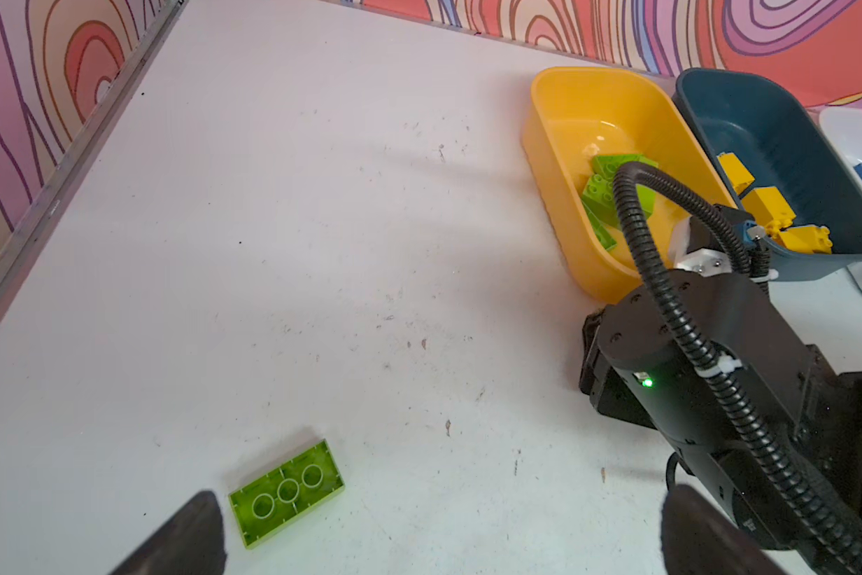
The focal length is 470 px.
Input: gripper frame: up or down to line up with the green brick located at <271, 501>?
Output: Down.
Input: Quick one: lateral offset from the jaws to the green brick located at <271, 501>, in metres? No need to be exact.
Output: Left 0.10m.
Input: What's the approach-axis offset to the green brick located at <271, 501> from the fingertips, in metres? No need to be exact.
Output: ~0.13m.
